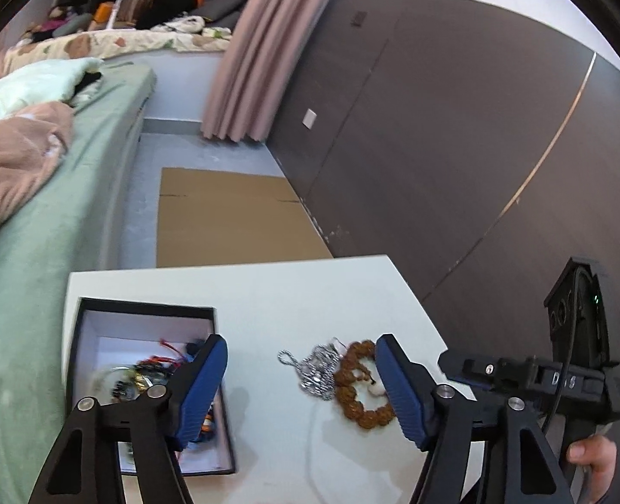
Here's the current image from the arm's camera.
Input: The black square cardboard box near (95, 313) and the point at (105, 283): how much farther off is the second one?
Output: 6.2 cm
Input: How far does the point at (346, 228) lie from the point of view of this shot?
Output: 104.8 cm
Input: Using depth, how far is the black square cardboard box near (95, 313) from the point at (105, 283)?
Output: 7.9 cm
